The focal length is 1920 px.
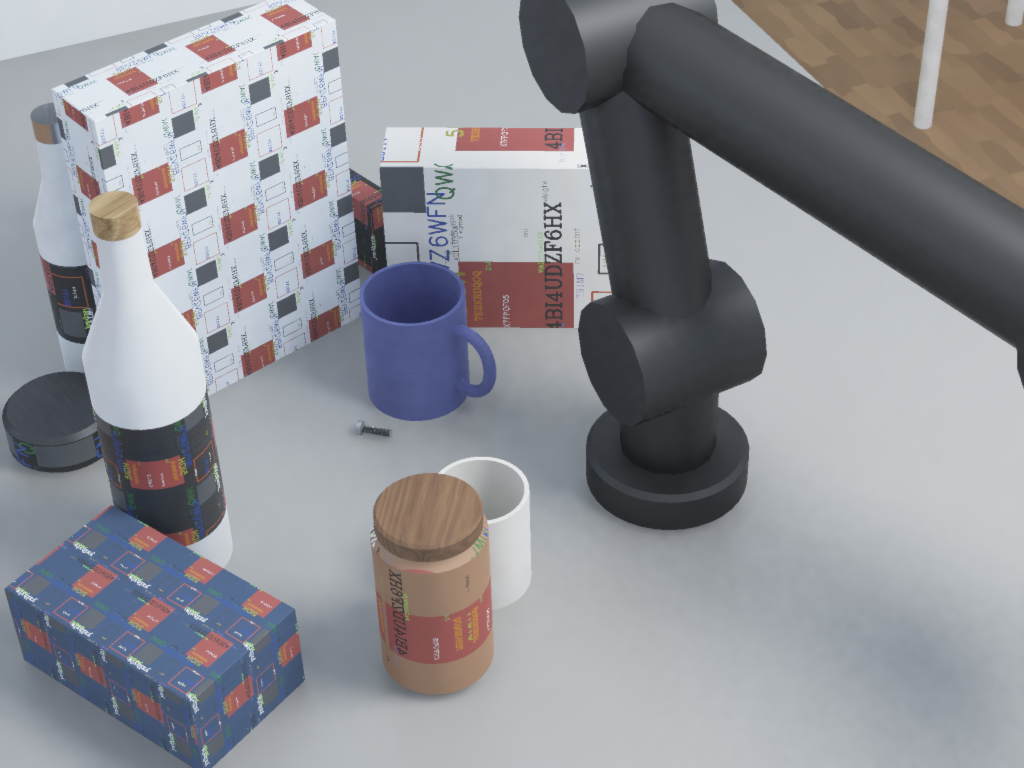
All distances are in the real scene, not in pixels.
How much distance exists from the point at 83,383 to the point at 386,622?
37.0 cm

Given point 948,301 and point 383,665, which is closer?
point 948,301

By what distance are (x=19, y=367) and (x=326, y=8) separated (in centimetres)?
60.7

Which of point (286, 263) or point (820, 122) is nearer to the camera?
point (820, 122)

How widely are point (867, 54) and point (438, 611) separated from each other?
2242 millimetres

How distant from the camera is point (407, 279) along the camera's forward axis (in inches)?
58.38

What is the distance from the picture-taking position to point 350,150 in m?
1.767

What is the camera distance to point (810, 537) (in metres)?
1.369

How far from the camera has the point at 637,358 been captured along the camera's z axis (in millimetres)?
1279

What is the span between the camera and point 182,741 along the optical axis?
1.211m

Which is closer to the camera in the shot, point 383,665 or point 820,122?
point 820,122

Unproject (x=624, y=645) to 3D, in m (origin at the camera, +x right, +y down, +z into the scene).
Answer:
(0.076, 0.176, 1.295)

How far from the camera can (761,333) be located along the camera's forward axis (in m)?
1.314

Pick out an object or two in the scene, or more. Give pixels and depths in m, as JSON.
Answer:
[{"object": "jar", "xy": [433, 583], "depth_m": 1.191}, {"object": "bottle", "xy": [151, 393], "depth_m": 1.230}]

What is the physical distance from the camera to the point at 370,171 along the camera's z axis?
1.739m

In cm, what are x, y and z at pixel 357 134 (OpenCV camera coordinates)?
(-14.4, -23.2, 178.7)

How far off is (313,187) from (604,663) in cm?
44.0

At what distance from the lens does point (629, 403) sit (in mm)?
1314
